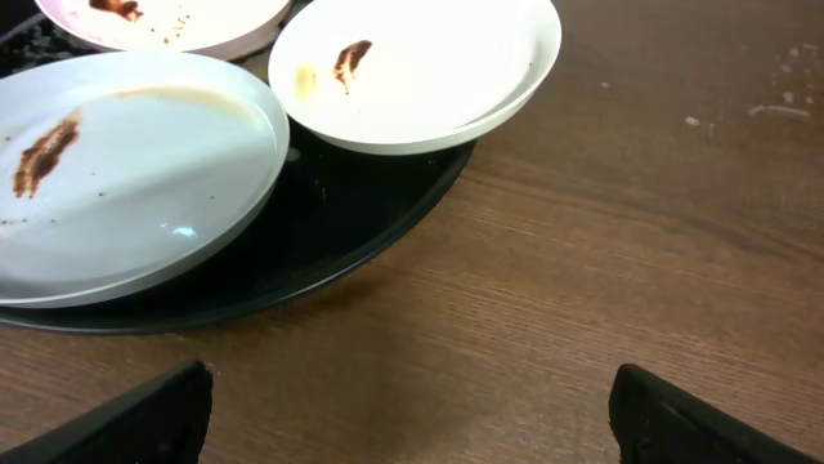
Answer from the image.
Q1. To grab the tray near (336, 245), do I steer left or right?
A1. Left

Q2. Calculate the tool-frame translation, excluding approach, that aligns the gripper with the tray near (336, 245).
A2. Left by 3.8 cm and down by 2.7 cm

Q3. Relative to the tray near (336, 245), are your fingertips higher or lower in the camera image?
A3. Lower

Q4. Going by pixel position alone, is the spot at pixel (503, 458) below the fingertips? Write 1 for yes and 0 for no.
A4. 1

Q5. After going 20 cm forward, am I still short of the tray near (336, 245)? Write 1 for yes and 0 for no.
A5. 0

